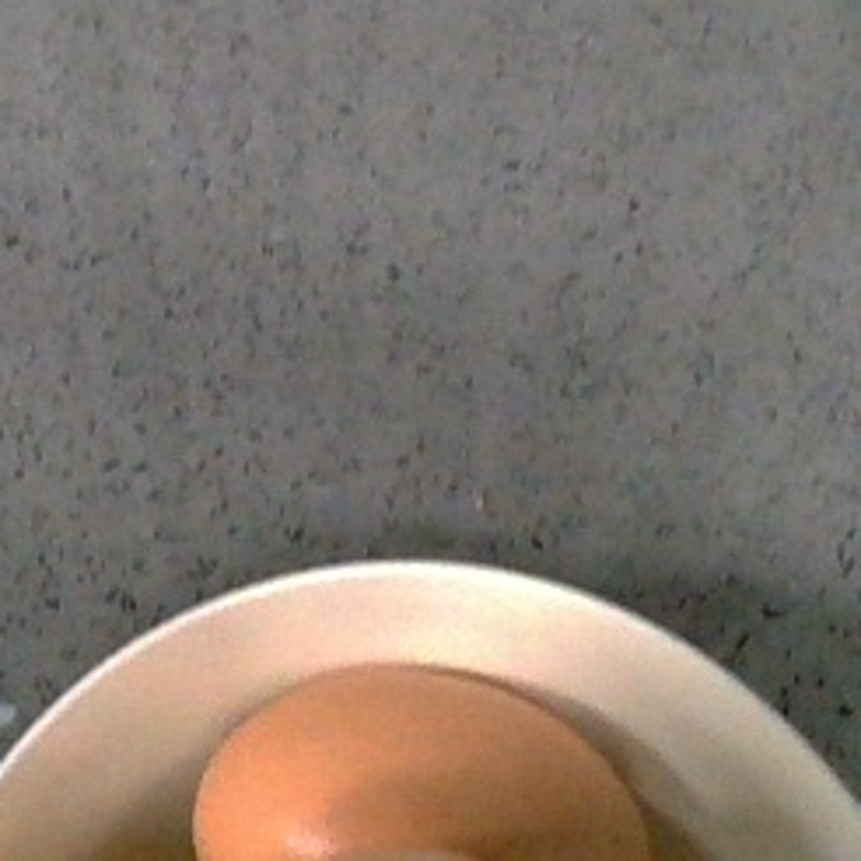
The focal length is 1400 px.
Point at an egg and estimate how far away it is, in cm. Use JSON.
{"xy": [372, 757], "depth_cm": 16.6}
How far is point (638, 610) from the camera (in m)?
0.224
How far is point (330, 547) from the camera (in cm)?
23.2
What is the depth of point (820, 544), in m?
0.231
